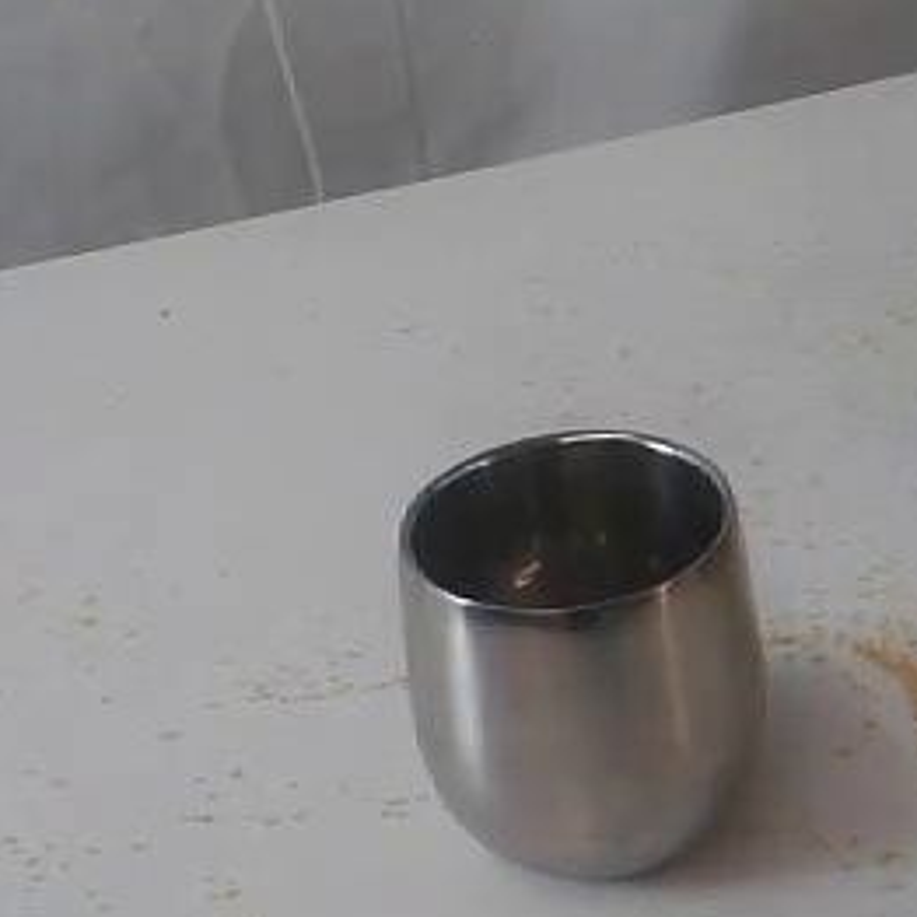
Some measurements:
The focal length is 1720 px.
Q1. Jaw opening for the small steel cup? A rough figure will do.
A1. 68 millimetres

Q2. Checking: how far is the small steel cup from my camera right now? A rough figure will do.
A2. 367 millimetres

